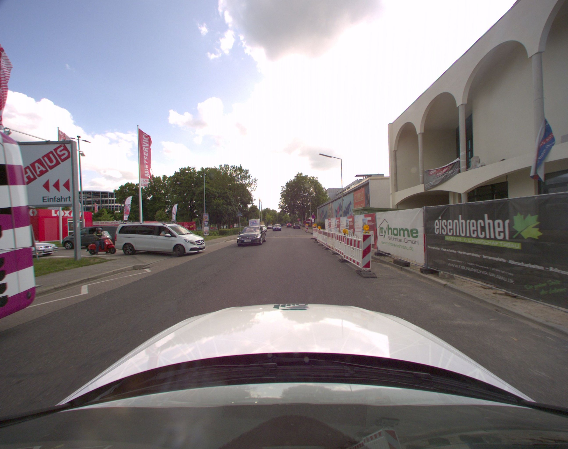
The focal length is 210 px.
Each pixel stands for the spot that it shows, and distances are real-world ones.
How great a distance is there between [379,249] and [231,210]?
1773 inches

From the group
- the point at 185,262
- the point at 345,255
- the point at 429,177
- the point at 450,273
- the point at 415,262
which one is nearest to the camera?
the point at 450,273

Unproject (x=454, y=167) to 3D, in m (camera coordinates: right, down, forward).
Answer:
(11.36, -3.75, 14.53)

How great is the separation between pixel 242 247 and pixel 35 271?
38.9 feet

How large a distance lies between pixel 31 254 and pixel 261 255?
7.53m

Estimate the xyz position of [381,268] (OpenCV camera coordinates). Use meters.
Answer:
(3.37, 1.59, 7.66)

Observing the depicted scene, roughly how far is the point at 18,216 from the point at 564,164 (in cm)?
1865

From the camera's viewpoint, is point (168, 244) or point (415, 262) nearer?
point (415, 262)

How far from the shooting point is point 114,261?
10.3 m

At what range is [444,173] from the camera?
50.4 ft

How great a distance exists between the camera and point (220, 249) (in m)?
14.8

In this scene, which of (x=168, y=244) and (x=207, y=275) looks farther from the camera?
(x=168, y=244)

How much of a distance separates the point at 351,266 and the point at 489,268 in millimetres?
3857

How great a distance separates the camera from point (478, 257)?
4705mm

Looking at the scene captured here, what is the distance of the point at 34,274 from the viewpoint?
353cm

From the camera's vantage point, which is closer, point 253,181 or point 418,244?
point 418,244

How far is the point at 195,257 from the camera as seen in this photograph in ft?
37.4

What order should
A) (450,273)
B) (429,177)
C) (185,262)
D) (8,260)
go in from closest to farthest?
(8,260) → (450,273) → (185,262) → (429,177)

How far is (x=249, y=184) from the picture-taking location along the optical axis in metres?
61.6

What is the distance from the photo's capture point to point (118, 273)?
8280 millimetres

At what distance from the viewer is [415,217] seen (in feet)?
22.4

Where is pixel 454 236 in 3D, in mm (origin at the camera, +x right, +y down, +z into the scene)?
(4161, 314, 5320)

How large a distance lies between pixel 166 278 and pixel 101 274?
10.6 feet
